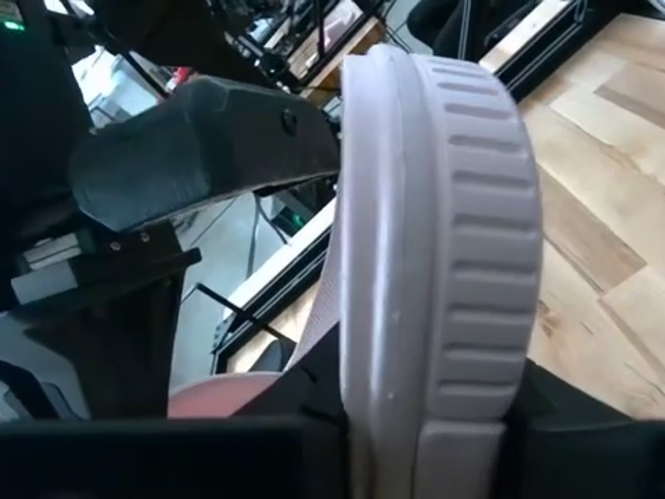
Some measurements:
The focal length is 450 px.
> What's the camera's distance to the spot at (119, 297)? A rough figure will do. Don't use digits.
five inches
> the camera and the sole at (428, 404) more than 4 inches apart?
no
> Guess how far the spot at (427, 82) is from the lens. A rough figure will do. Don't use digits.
three inches
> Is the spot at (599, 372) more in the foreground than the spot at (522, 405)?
no
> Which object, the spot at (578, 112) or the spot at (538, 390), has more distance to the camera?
the spot at (578, 112)
